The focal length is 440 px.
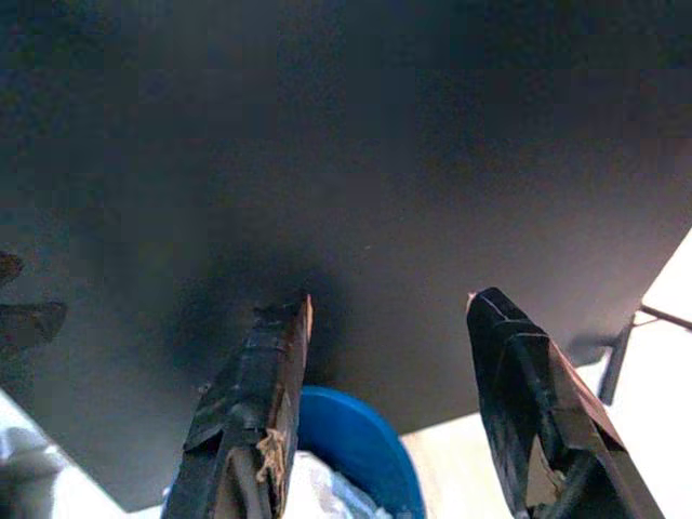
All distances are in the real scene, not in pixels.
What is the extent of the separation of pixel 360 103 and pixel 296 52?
5.9 centimetres

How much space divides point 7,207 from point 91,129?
0.085 metres

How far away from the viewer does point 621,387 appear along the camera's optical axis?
822 mm

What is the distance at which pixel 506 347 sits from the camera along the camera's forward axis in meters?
0.079

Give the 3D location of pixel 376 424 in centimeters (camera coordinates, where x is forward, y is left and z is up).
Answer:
(52.0, -3.6, -20.1)

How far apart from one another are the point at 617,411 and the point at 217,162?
826mm

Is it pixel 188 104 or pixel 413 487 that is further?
pixel 413 487

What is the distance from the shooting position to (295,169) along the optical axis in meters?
0.336

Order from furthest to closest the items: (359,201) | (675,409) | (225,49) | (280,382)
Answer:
(675,409)
(359,201)
(225,49)
(280,382)

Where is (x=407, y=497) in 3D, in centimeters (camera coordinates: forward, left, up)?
(48.9, -6.7, -27.1)

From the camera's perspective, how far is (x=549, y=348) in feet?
0.249

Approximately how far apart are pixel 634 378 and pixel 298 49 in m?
0.881

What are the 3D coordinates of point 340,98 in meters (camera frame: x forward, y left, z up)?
(0.309, 0.005, 0.110)

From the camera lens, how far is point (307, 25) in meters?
0.271

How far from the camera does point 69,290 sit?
35.7 centimetres

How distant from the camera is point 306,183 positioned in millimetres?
348

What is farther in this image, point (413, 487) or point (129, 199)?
point (413, 487)

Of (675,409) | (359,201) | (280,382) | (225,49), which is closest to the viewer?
(280,382)

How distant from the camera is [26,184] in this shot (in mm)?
292

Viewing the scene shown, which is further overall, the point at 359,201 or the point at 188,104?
the point at 359,201

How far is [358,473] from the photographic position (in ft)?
1.960

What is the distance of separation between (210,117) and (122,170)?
73 mm

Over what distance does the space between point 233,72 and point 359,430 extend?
438 mm
